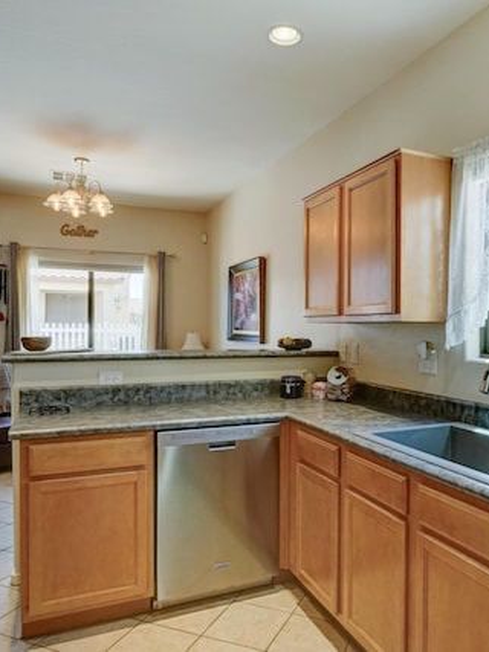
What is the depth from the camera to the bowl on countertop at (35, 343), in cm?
276.8
